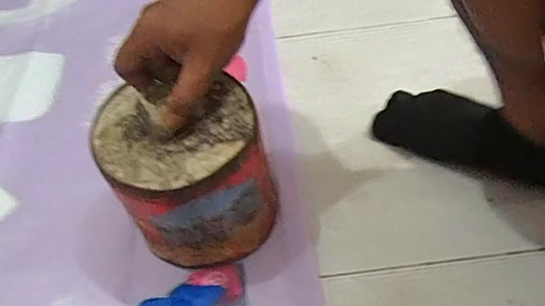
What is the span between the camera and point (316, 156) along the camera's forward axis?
0.561 m

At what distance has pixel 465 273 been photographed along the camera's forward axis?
0.461 metres

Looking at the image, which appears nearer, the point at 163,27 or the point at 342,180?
the point at 163,27

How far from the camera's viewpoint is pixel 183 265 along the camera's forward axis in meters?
0.465

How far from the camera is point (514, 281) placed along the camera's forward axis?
0.451 meters

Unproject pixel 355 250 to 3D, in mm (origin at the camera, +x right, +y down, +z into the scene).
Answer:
(86, 101, 485)

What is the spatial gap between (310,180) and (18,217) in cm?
33.4

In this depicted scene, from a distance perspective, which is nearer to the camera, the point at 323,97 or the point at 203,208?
the point at 203,208

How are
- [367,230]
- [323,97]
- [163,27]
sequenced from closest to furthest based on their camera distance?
[163,27]
[367,230]
[323,97]

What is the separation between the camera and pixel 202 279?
1.518ft

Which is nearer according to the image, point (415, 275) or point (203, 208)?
point (203, 208)

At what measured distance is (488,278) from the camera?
1.495ft

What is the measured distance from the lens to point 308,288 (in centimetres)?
45.7

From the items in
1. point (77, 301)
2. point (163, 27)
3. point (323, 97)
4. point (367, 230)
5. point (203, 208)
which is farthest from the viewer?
point (323, 97)

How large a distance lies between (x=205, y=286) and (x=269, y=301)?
6.5 cm

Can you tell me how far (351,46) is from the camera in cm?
70.7

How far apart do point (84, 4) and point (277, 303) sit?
60.8 cm

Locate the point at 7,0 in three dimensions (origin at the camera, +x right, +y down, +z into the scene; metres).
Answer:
(-0.502, -0.289, 0.887)

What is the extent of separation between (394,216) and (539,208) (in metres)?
0.150

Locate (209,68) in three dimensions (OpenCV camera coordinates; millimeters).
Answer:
(-50, -66, 365)

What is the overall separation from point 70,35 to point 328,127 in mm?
438

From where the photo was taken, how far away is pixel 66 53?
71.9 centimetres

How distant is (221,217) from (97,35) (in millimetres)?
460
